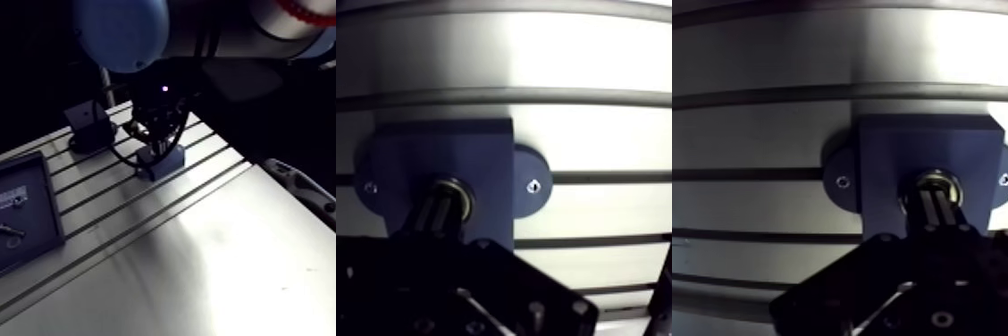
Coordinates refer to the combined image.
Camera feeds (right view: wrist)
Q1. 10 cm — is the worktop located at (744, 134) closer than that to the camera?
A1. No.

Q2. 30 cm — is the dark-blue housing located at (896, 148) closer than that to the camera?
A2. Yes.

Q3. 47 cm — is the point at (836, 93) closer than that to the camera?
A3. Yes.

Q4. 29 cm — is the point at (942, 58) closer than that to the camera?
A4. Yes.

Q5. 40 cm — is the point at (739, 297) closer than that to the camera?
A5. Yes.

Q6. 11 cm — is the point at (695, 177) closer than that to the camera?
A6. No.

